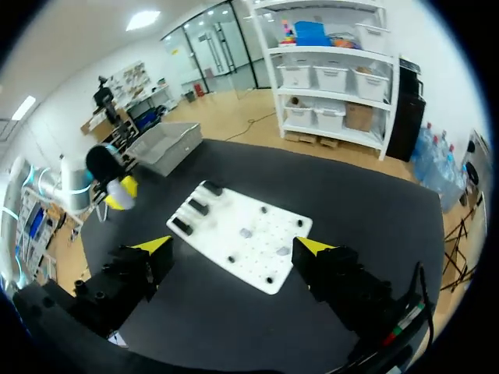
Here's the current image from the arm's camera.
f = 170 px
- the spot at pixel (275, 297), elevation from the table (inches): 0.0
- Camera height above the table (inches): 11.6
